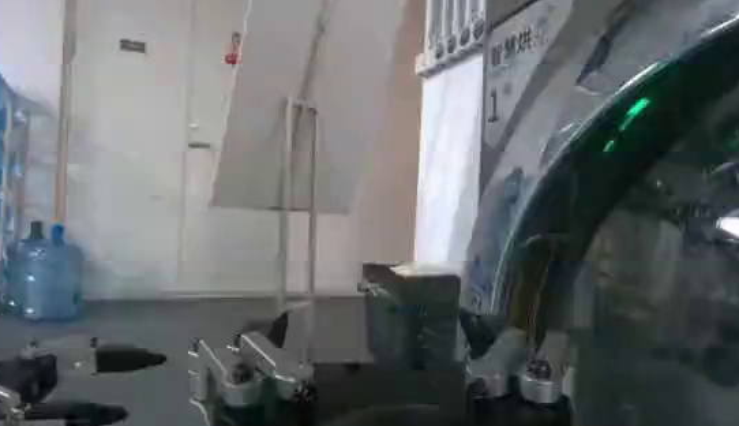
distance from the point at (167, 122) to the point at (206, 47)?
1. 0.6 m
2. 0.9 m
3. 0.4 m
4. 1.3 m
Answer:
1
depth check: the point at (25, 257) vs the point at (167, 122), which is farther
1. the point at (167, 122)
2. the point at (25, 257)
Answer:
1
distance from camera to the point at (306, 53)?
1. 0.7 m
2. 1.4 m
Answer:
2
